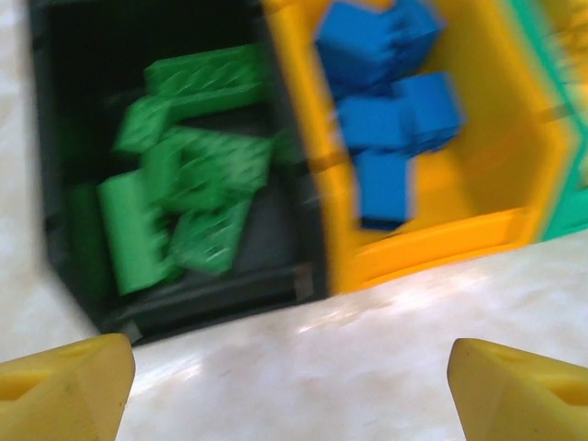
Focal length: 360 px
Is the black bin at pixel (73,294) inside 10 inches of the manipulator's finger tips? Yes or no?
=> yes
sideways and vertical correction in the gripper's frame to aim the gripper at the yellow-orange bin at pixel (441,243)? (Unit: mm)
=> Move the gripper 81 millimetres to the right and 23 millimetres down.
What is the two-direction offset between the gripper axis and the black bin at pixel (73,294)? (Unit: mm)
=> Aligning the claw with the black bin at pixel (73,294) in the gripper's own frame takes 93 millimetres to the left and 23 millimetres down.
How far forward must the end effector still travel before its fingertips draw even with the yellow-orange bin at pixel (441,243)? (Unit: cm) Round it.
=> 10 centimetres more.
